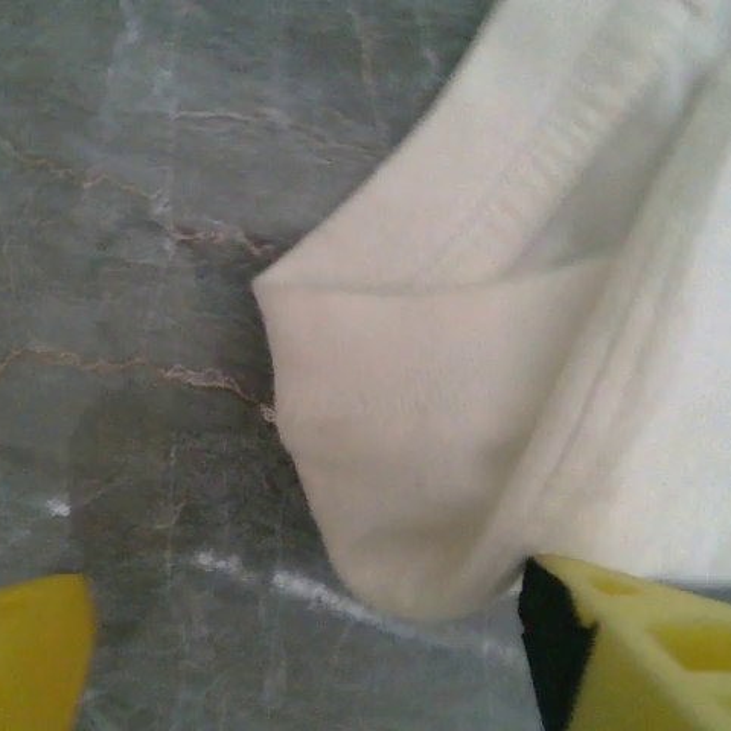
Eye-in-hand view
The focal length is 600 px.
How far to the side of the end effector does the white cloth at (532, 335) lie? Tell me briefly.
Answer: Looks like 4.0 centimeters to the right.
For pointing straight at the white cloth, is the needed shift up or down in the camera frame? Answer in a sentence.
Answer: The answer is up.
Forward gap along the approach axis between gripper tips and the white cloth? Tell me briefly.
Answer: The white cloth: 2.9 centimeters.
